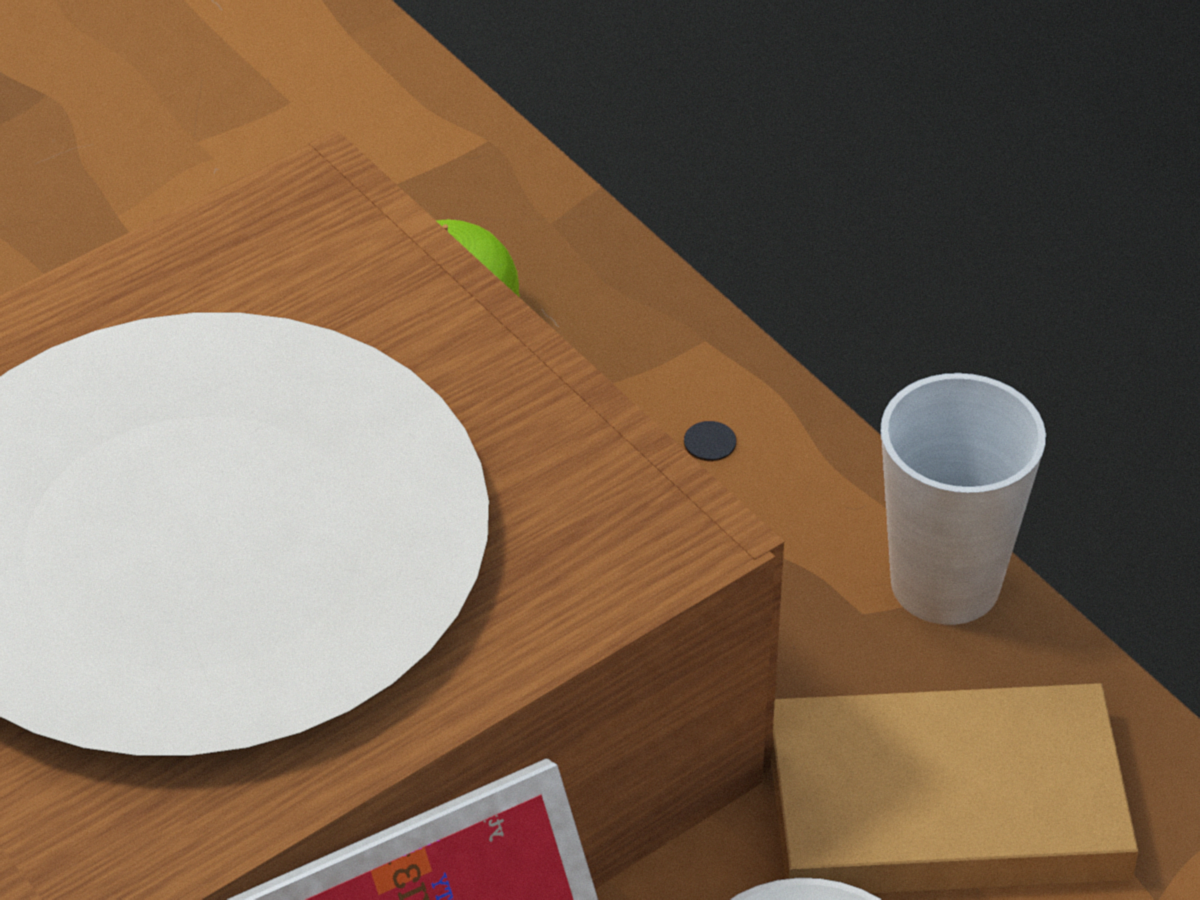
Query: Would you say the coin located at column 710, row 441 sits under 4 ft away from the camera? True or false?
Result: false
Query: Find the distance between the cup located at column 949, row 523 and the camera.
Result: 4.6 ft
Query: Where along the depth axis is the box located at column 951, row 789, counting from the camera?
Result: 4.5 ft
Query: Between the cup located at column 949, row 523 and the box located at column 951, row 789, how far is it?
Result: 0.4 ft
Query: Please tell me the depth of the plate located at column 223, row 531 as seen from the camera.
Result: 4.2 ft
